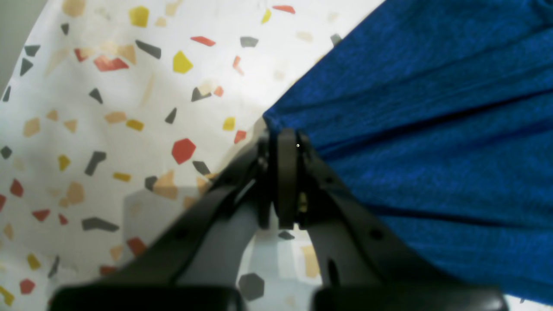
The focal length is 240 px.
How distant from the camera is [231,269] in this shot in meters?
0.085

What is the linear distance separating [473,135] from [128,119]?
19.4cm

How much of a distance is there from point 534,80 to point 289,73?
13.7 cm

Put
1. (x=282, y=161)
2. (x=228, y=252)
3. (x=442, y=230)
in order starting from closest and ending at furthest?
(x=228, y=252)
(x=282, y=161)
(x=442, y=230)

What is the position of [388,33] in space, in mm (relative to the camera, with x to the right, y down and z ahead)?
(62, -71, 133)

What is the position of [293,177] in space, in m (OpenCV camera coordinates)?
(0.006, 0.008, 0.099)

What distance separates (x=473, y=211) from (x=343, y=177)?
0.239 feet

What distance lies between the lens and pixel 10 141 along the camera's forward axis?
12.7 centimetres

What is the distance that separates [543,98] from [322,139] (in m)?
0.124

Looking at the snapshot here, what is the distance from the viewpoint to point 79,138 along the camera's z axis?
0.433 ft

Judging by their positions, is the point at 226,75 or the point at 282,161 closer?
the point at 282,161

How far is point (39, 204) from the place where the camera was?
0.128 metres

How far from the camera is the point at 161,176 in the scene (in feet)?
0.434

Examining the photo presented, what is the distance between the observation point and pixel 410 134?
0.428ft

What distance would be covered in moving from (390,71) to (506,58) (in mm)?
66

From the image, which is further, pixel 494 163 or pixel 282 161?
pixel 494 163

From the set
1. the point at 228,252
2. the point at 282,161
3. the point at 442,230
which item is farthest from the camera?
the point at 442,230

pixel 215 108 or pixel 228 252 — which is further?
pixel 215 108

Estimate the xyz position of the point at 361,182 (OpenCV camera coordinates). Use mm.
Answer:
(44, 13, 126)

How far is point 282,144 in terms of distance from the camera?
0.104 m

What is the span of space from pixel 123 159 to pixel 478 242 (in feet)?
0.660

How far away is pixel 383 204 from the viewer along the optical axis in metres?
0.124

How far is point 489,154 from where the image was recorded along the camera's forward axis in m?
0.131
